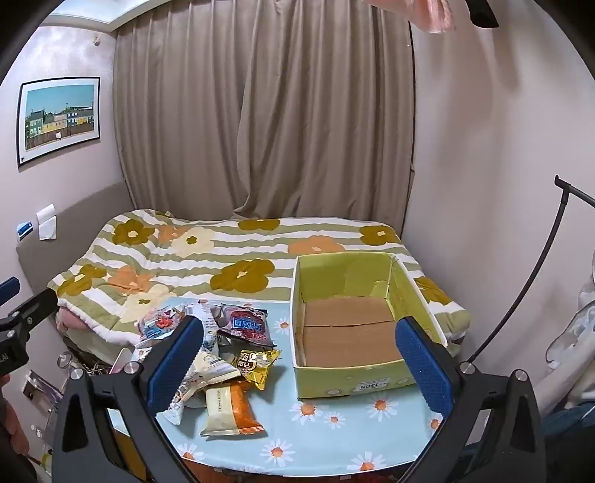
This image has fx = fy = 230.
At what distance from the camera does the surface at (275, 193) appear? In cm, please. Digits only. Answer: 149.9
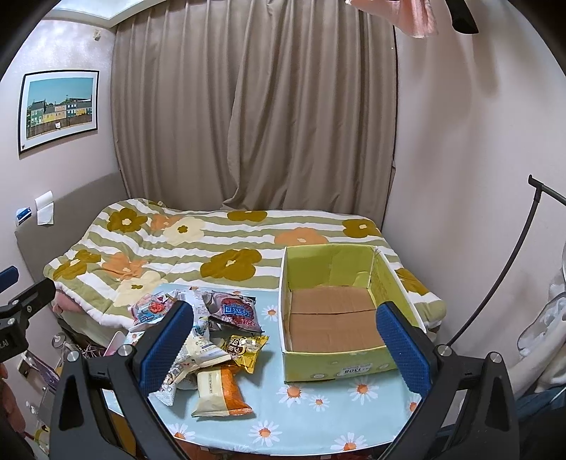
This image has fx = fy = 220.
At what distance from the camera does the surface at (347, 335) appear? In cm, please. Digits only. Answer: 41.6
